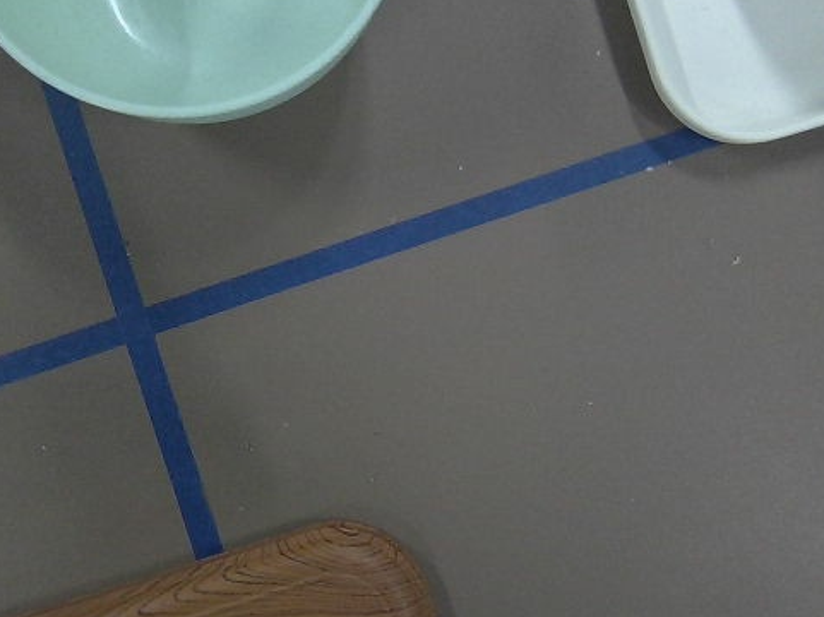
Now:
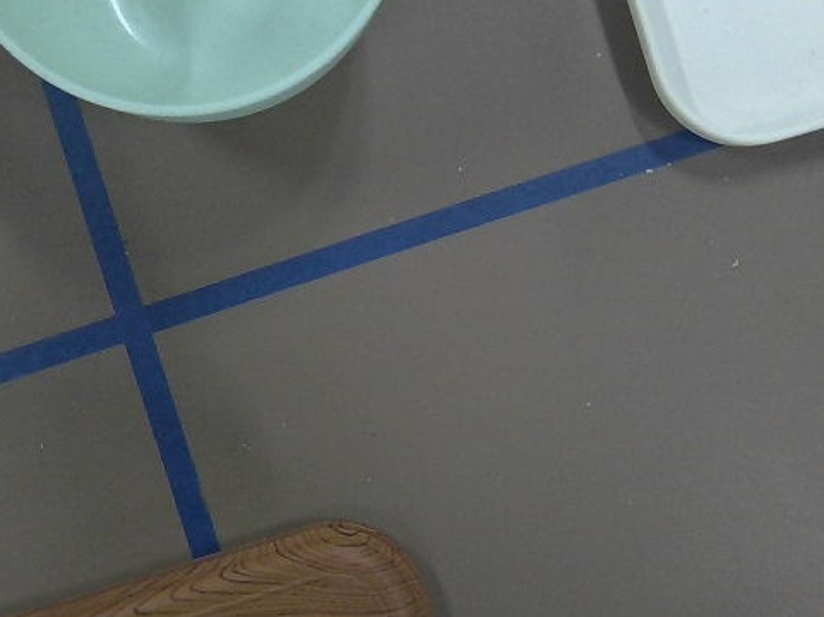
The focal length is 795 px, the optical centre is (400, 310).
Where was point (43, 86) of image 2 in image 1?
[43, 88]
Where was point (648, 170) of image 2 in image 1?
[648, 168]
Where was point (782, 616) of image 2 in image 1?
[784, 612]
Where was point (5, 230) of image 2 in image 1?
[6, 232]
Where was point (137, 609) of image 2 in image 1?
[141, 610]
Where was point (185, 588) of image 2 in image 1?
[189, 589]
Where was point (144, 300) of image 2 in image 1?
[146, 302]
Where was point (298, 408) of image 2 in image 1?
[300, 409]
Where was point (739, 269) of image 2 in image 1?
[739, 267]
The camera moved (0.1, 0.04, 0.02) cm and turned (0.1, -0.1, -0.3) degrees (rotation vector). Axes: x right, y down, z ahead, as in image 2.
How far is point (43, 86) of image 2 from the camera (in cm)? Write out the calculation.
Same point in image 1: (43, 88)
Lens distortion: small
Corrected for the turn = (43, 88) rotated by (-0.1, 0.1, 0.3) degrees = (46, 88)
Shift in x = 46 - 43 = 3 px, too small to triangulate
Depth ~ 27.9 cm
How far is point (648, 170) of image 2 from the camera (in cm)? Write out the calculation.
Same point in image 1: (648, 168)
Lens distortion: small
Corrected for the turn = (648, 168) rotated by (-0.1, 0.1, 0.3) degrees = (650, 171)
Shift in x = 650 - 648 = 2 px, too small to triangulate
Depth ~ 28.5 cm
